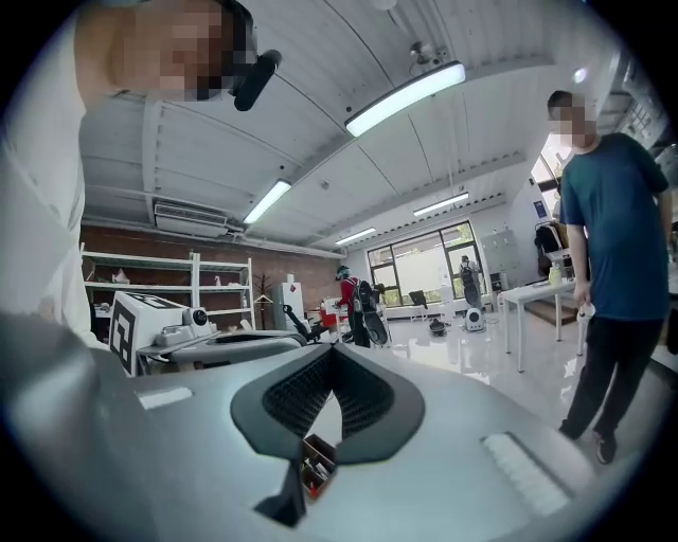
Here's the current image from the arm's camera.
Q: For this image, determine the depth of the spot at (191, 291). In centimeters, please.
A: 211.9
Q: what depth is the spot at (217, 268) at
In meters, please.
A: 2.669
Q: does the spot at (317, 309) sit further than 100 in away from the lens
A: yep
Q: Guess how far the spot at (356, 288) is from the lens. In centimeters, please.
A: 208.4
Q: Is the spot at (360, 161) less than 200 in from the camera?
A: yep
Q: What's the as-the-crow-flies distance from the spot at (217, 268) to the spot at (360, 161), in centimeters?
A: 312.4
